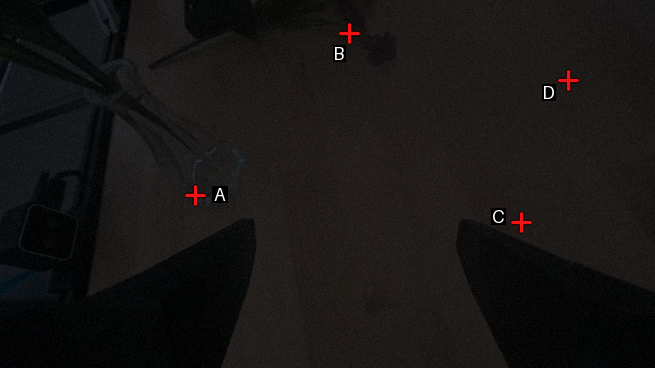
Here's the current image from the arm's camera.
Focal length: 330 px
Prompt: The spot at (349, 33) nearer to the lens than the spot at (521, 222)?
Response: no

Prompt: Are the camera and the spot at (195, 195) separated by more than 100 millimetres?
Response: yes

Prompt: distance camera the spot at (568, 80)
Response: 271 millimetres

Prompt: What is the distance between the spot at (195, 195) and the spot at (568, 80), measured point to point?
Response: 333 millimetres

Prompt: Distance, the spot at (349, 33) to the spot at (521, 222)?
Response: 254 millimetres

